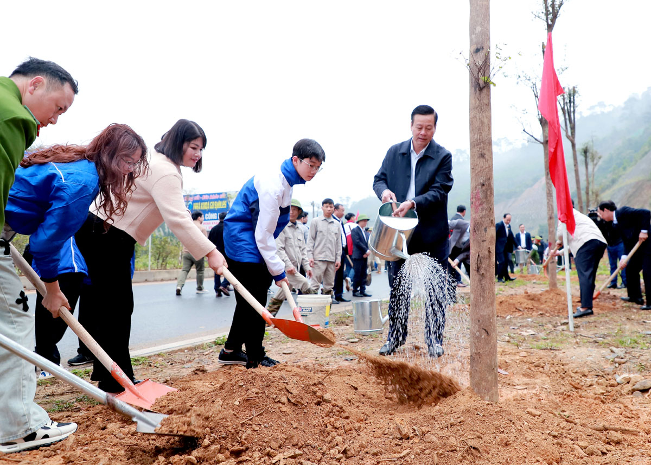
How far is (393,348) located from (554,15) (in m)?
6.70

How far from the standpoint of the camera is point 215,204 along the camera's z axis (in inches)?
925

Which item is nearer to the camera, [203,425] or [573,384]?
[203,425]

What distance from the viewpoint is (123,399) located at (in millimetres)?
2568

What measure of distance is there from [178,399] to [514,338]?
3.92 metres

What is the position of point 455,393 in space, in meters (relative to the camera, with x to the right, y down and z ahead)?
(0.74, 0.91, 2.57)

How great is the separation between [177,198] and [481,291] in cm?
193

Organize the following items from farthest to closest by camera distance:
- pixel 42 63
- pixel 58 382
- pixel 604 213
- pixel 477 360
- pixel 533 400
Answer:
pixel 604 213
pixel 58 382
pixel 533 400
pixel 477 360
pixel 42 63

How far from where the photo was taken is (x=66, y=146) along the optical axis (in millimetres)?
2369

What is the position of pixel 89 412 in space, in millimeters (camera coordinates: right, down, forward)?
(-1407, 1072, 2705)

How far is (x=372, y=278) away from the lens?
16.8 meters

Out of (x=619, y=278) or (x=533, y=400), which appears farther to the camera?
(x=619, y=278)

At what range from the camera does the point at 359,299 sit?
1029cm

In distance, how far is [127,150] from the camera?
2404 mm

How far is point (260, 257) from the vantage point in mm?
3582

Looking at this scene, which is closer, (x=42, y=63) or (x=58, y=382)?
(x=42, y=63)

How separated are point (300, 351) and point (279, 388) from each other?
1.94 meters

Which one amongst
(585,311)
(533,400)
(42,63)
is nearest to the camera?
(42,63)

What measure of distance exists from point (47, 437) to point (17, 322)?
23.0 inches

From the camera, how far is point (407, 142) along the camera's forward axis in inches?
162

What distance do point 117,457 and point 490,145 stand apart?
2.34 meters

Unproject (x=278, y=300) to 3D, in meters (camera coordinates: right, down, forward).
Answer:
(-0.54, 0.78, 5.20)

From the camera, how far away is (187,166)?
3.12 metres
